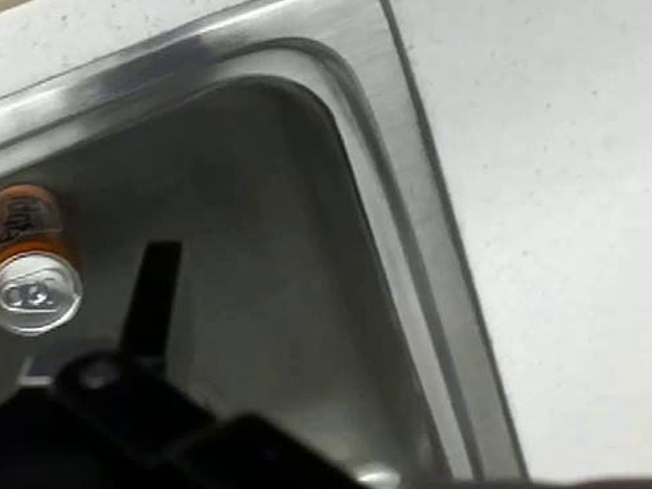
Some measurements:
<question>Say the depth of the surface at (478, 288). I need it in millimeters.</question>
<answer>615 millimeters.</answer>
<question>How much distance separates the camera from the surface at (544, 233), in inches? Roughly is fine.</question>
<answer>24 inches.</answer>
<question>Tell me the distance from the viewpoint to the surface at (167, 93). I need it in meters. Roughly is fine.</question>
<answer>0.50 meters.</answer>
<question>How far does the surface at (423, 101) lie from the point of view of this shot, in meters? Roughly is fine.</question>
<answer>0.55 meters.</answer>
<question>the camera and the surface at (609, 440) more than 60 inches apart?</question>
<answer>Nope.</answer>
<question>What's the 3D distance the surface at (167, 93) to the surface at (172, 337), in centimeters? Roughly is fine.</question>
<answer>38 centimeters.</answer>
